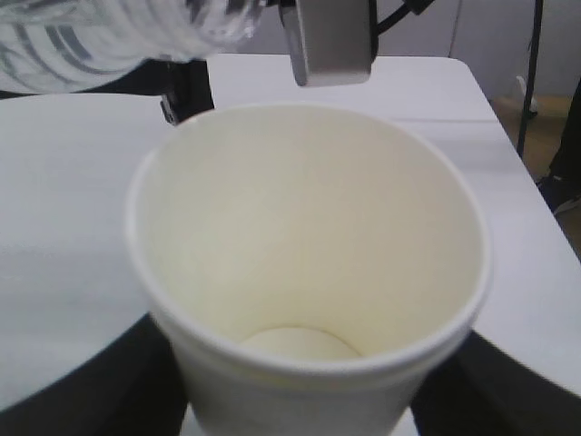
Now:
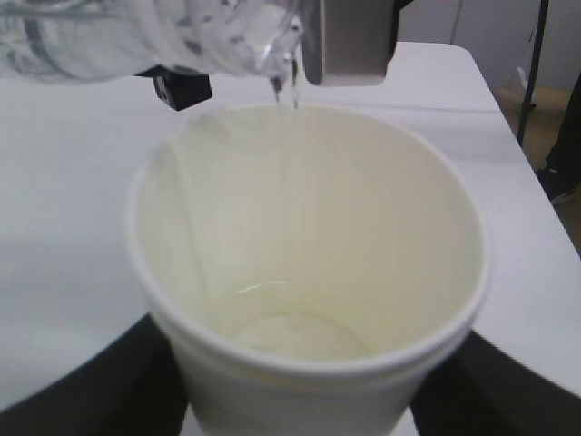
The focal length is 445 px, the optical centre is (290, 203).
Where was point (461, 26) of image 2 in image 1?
[459, 39]
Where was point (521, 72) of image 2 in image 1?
[521, 80]
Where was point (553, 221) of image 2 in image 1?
[557, 229]
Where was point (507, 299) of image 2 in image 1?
[513, 309]
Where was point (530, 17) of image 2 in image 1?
[527, 27]
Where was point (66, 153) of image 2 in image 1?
[71, 177]
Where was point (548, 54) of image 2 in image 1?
[547, 63]
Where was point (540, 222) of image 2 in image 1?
[544, 230]
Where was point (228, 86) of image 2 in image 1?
[229, 106]
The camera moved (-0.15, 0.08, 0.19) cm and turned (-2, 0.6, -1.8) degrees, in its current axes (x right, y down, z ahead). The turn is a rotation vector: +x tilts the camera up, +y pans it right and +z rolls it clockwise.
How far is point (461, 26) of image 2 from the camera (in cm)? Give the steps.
In image 1: (459, 39)
Lens distortion: small
With the camera's turn undone = (459, 39) rotated by (2, -0.6, 1.8) degrees = (461, 27)
Parallax in y = 27 - 26 = 1 px, too small to triangulate
Depth by eye ≈ 164.9 cm
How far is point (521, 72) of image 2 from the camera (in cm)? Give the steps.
In image 1: (521, 80)
Lens distortion: small
With the camera's turn undone = (521, 80) rotated by (2, -0.6, 1.8) degrees = (521, 71)
Parallax in y = 71 - 72 = -1 px, too small to triangulate
Depth by eye ≈ 172.7 cm
